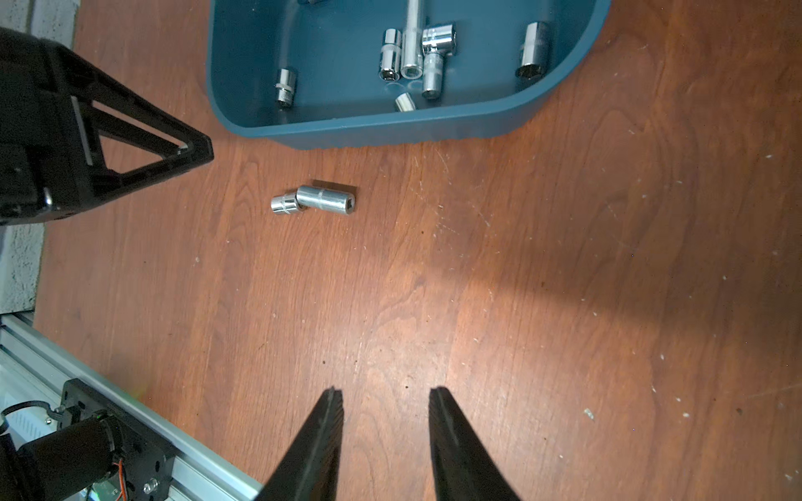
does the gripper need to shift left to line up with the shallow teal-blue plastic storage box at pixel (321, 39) Yes.
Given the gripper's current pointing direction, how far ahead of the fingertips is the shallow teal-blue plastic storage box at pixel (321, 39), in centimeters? 23.0 cm.
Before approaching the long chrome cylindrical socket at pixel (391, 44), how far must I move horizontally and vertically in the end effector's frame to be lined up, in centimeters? 0.2 cm to the left, 12.1 cm up.
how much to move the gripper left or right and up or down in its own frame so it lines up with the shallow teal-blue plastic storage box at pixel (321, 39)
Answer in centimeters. 6.3 cm to the left, 13.0 cm up.
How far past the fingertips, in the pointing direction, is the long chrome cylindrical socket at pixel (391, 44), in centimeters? 18.5 cm.
